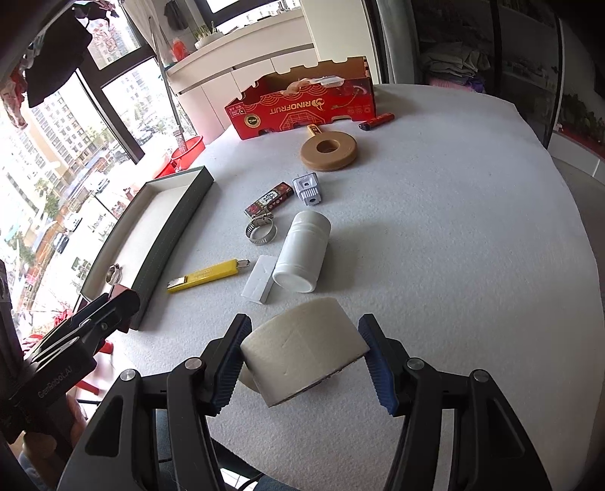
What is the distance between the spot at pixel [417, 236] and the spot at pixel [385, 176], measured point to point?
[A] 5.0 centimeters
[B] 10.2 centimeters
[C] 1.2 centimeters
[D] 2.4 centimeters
B
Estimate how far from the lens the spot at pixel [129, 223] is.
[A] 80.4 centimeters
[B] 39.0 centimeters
B
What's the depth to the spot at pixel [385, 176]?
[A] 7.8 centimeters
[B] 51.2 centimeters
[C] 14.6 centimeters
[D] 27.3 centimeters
D
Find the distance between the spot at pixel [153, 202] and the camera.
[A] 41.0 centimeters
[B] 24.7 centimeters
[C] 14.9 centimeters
A
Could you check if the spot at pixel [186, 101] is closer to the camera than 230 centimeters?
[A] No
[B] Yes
B
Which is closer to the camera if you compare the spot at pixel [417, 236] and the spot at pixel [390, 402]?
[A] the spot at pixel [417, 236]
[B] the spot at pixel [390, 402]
B
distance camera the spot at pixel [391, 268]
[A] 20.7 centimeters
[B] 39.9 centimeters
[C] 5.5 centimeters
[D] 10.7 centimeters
A
